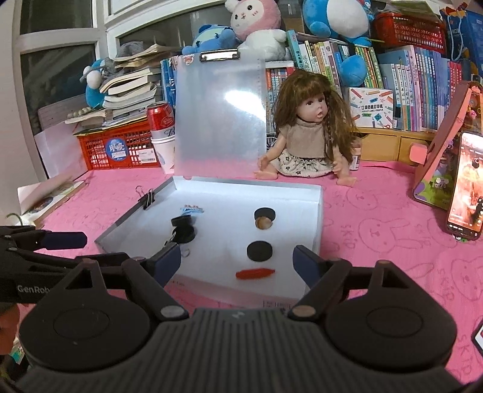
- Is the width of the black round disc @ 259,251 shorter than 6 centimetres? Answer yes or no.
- Yes
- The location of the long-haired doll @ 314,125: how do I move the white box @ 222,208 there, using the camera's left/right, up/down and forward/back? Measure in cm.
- 18.2 centimetres to the right, 16.4 centimetres up, 4.2 centimetres forward
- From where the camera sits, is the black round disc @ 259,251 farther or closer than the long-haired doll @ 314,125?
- Closer
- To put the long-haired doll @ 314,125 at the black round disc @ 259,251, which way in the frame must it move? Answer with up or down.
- Down
